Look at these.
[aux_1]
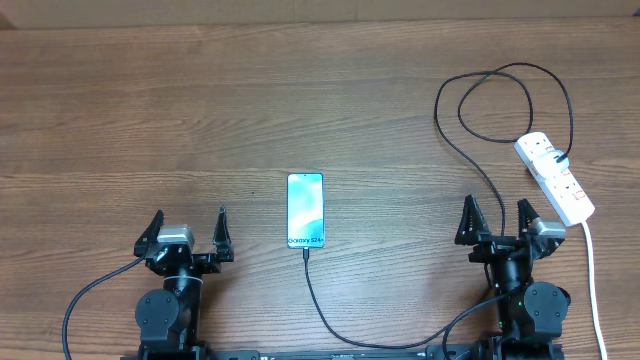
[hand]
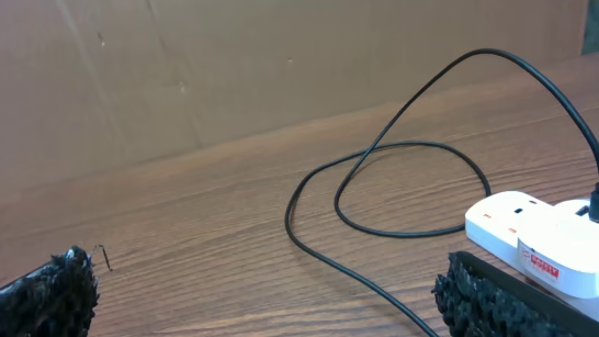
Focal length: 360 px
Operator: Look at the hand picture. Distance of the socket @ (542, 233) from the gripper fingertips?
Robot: 9.3in.
